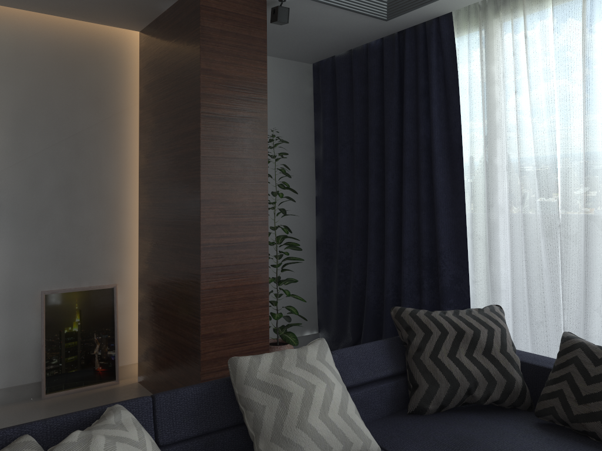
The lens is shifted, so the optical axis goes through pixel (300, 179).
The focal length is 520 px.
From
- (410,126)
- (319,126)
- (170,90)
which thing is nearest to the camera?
(170,90)

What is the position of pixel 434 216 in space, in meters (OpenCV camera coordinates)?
(0.95, 0.27, 3.71)

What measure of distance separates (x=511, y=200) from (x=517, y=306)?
651 millimetres

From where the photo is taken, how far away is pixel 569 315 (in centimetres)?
295

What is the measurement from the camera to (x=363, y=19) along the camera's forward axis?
12.0 ft

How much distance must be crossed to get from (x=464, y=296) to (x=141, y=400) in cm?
235

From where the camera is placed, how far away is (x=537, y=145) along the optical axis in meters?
3.10

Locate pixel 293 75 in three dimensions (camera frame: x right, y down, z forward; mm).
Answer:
(-71, -931, 4653)

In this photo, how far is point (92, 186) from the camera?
372 cm

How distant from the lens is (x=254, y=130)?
3174mm

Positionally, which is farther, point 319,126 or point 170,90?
point 319,126

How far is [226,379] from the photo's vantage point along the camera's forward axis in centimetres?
195

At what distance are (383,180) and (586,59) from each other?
1.69m

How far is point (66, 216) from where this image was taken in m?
3.60

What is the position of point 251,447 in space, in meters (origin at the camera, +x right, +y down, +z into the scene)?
(-0.18, 1.00, 1.93)

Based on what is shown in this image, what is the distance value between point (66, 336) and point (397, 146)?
2708mm

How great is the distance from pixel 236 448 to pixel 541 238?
2165 millimetres

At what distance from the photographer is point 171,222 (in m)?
3.27

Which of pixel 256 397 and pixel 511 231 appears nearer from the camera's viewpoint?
pixel 256 397

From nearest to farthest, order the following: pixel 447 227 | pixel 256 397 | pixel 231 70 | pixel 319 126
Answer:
1. pixel 256 397
2. pixel 231 70
3. pixel 447 227
4. pixel 319 126

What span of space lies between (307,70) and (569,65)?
7.70ft

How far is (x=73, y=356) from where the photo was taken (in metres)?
3.54

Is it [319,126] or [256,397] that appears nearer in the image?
[256,397]
